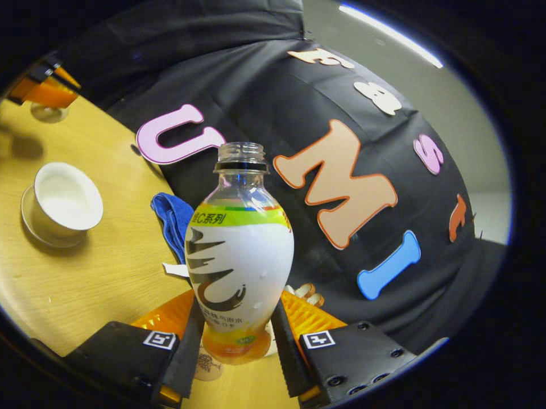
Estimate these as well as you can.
Input: quick q: pixel (x=254, y=293) farther from cam than pixel (x=85, y=231)? (Y/N)
Output: N
Input: depth from camera for pixel (x=363, y=216)
In inches, please. No need to be exact.
Output: 22
Input: For this image, is pixel (x=140, y=142) less than 9 inches away from the camera? (Y/N)
Output: N
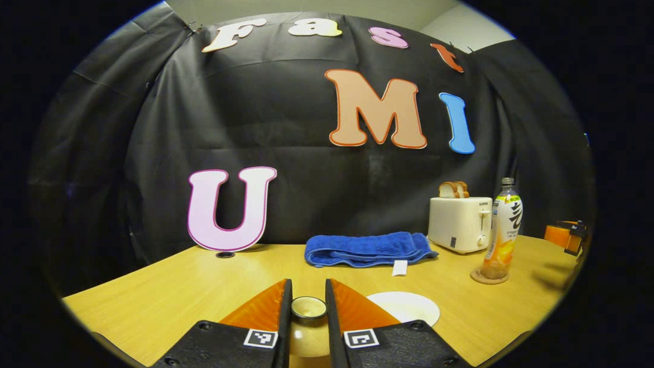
Input: quick q: pixel (x=307, y=274) farther from cam than pixel (x=305, y=295)? (Y/N)
Output: Y
Input: depth from camera for pixel (x=380, y=201)
In inches, please. No need to be exact.
Output: 25
Input: For this image, is pixel (x=446, y=162) less than 40 inches away from the camera? (Y/N)
Output: Y
